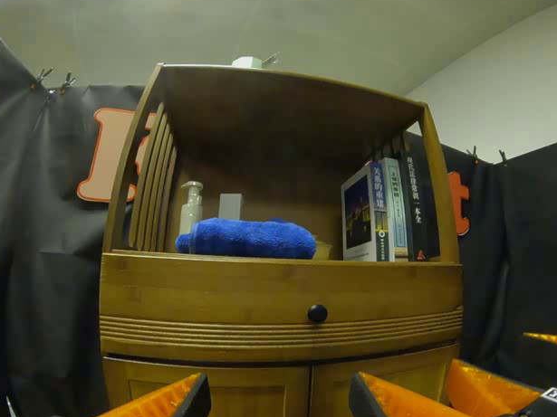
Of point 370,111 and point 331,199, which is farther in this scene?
point 331,199

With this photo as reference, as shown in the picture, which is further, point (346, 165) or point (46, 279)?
point (346, 165)

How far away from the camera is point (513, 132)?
93.7 centimetres

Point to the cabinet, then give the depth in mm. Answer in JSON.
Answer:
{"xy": [283, 289], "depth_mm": 326}

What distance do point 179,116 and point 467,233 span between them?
1.01 meters

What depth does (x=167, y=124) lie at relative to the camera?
2.103 feet

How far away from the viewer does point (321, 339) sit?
311 mm

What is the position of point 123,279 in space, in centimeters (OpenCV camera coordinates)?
(-18.4, 9.1, 29.8)

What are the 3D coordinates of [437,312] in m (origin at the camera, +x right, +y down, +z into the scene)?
(0.234, 0.166, 0.350)

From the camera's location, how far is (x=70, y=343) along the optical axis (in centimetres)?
47.7

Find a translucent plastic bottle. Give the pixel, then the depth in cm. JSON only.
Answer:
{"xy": [191, 205], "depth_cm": 59.2}

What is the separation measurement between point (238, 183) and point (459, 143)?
3.882ft

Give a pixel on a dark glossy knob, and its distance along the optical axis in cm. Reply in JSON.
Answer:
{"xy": [317, 313], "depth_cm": 31.7}

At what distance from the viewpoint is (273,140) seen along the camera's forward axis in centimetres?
75.3

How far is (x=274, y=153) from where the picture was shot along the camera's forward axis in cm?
81.1

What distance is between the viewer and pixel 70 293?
52.6 cm

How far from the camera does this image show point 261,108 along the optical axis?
0.63 meters

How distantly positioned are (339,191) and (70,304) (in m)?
0.78

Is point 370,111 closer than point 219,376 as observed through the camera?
No

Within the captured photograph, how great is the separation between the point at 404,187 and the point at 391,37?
1.47 metres
